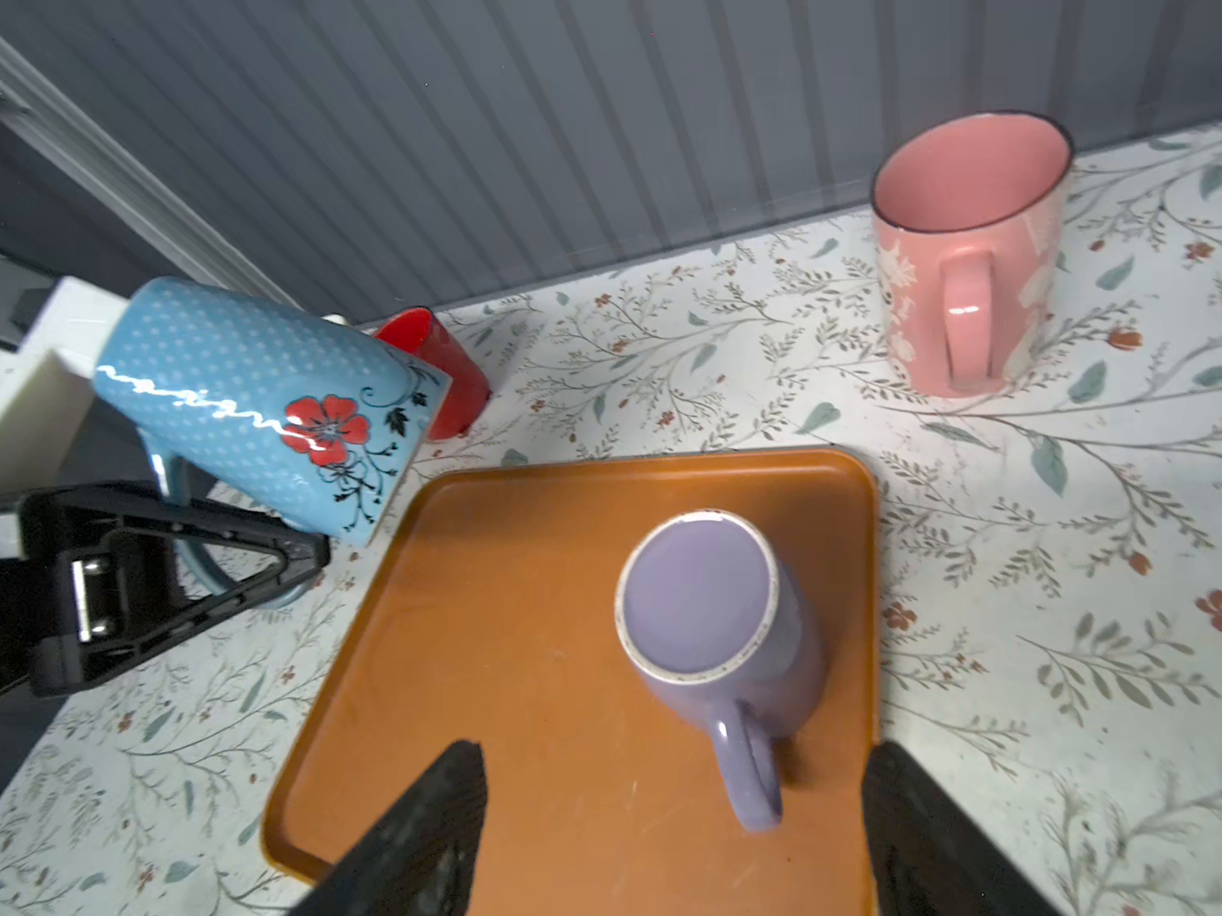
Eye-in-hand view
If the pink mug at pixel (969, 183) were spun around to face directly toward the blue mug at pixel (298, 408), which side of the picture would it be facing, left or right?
Left.
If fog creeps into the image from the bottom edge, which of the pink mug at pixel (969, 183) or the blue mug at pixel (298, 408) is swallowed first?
The blue mug.
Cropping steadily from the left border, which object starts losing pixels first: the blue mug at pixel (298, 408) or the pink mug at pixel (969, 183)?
The blue mug.
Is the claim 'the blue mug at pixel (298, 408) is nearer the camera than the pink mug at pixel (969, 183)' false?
No.
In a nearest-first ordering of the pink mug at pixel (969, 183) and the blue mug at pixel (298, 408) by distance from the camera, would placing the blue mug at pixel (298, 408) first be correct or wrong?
Correct.
